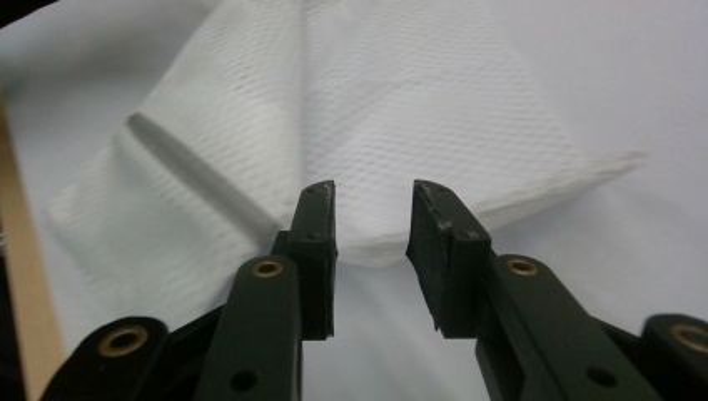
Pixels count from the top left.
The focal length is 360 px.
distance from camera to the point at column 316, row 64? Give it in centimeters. 28.2 centimeters
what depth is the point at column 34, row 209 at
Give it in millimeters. 249 millimeters
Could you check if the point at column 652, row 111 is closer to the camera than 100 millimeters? no
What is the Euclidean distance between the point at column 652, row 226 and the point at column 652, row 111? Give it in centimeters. 7.7 centimeters
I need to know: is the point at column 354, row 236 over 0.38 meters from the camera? no
